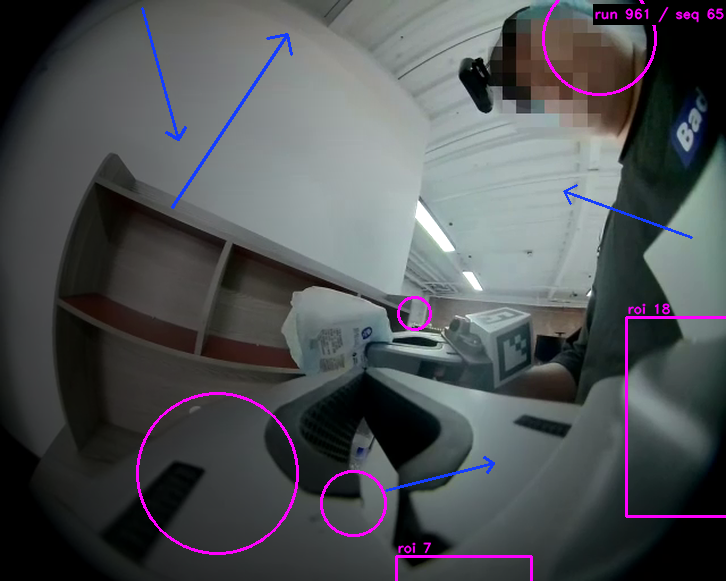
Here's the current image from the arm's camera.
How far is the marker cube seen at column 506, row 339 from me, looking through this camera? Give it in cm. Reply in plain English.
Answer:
The marker cube seen at column 506, row 339 sits about 14.8 centimeters away.
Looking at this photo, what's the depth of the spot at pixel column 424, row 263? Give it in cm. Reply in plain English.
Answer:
The depth is 408.5 centimeters.
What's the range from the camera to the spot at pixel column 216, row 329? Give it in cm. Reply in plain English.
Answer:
I'd estimate 32.1 centimeters.
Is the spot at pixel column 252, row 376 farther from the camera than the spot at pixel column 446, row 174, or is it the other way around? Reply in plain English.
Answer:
The spot at pixel column 446, row 174 lies farther out.
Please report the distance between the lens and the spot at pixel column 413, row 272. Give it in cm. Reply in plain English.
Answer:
Maybe 475.9 centimeters.
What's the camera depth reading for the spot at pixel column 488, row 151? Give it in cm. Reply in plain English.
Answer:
113.9 centimeters from the camera.
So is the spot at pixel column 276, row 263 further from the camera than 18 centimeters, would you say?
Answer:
Yes.
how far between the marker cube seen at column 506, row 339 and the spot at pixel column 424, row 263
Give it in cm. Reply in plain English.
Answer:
About 422.2 centimeters, straight-line.
